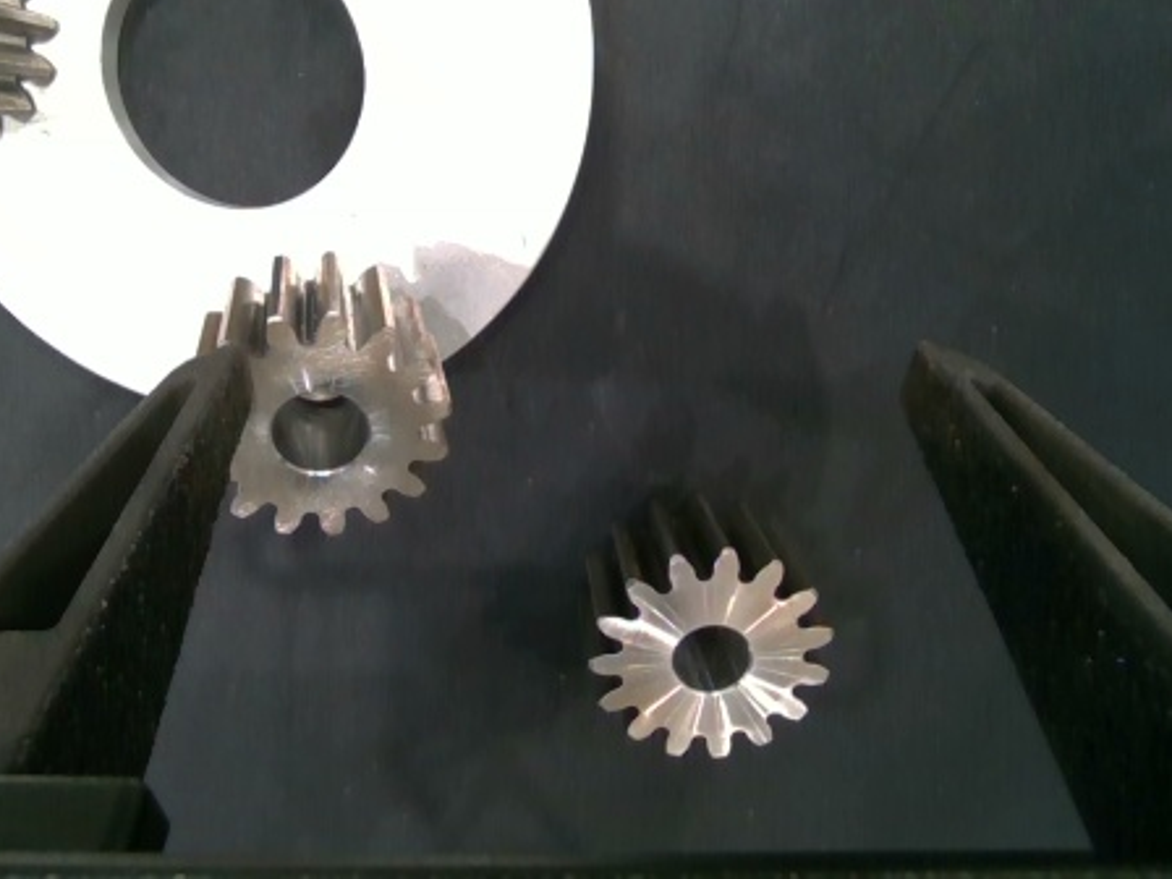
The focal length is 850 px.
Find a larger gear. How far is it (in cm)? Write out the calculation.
Pixel: (349, 409)
Opposite edges: (307, 281), (351, 509)
Size in pixels = √((351 - 307)² + (509 - 281)²) = 232 px
True size ≈ 4.1 cm
Distance = focal length · true size / size in pixels = 850 · 4.1 / 232 = 15.0 cm
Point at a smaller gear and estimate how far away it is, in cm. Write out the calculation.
Pixel: (710, 642)
Opposite edges: (614, 539), (768, 717)
Size in pixels = √((768 - 614)² + (717 - 539)²) = 235 px
True size ≈ 4.9 cm
Distance = focal length · true size / size in pixels = 850 · 4.9 / 235 = 17.7 cm
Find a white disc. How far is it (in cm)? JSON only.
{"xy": [100, 249], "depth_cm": 16.9}
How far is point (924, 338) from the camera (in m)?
0.18
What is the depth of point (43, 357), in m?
0.18
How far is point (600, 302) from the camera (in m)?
0.18
